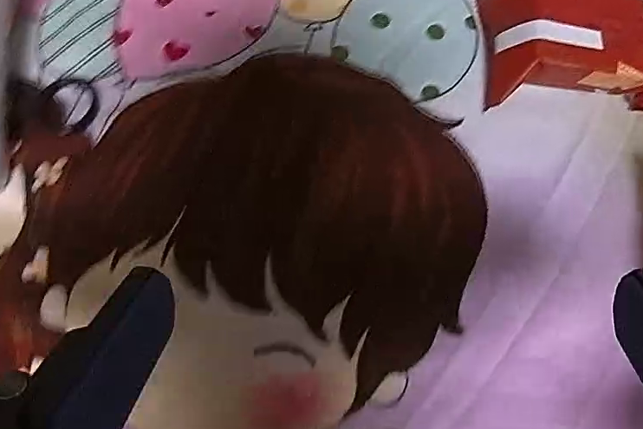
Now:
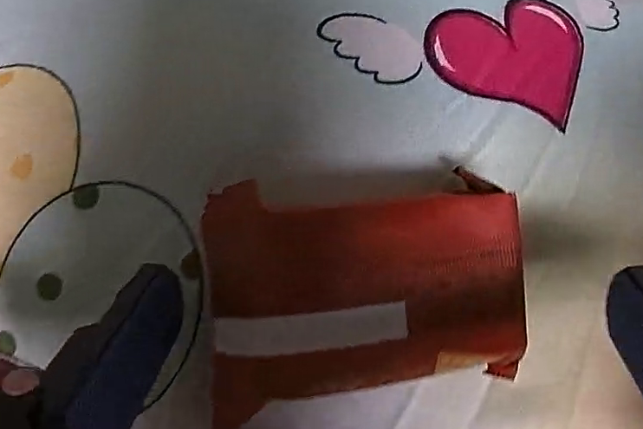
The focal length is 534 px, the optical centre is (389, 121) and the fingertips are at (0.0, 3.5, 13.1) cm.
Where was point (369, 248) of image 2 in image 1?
[582, 2]
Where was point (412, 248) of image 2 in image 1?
[602, 8]
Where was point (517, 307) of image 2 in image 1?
out of view
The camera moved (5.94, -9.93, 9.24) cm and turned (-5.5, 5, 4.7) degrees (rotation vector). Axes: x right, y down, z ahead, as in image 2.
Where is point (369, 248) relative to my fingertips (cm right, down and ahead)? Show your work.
Same point in image 1: (582, 2)
Lens distortion: significant, but it mostly cancels in the depth
With the camera's turn undone = (582, 2) rotated by (5.5, -5, -4.7) degrees = (523, -63)
Shift in y = -63 − 248 = -311 px
Pixels from centre = -63 − 121 = -184 px
Depth = (focal length × move down − pixels from centre × move ahead) / shift = (534 × (-9.93) − (-184) × 9.24) / (-311) = (-5302.62 − (-1700.16)) / (-311) = -3602.46 / (-311) = 11.6 cm
Right of the camera = (x − centre x) × depth / focal length = (369 − 389) × 11.6 / 534 = -0.4 cm
Down from the camera = (y − centre y) × depth / focal length = (248 − 121) × 11.6 / 534 = 2.8 cm
From the fingertips = (right, down, depth) − fingertips = (-0.4, 2.8, 11.6) − (0.0, 3.5, 13.1) = (-0.4, -0.7, -1.5) cm
Between the fingers? maybe
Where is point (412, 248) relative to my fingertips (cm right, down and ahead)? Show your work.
Same point in image 1: (602, 8)
Lens distortion: significant, but it mostly cancels in the depth
With the camera's turn undone = (602, 8) rotated by (5.5, -5, -4.7) degrees = (543, -58)
Shift in y = -58 − 248 = -306 px
Pixels from centre = -58 − 121 = -179 px
Depth = (focal length × move down − pixels from centre × move ahead) / shift = (534 × (-9.93) − (-179) × 9.24) / (-306) = (-5302.62 − (-1653.96)) / (-306) = -3648.66 / (-306) = 11.9 cm
Right of the camera = (x − centre x) × depth / focal length = (412 − 389) × 11.9 / 534 = 0.5 cm
Down from the camera = (y − centre y) × depth / focal length = (248 − 121) × 11.9 / 534 = 2.8 cm
From the fingertips = (right, down, depth) − fingertips = (0.5, 2.8, 11.9) − (0.0, 3.5, 13.1) = (0.5, -0.7, -1.2) cm
Between the fingers? yes
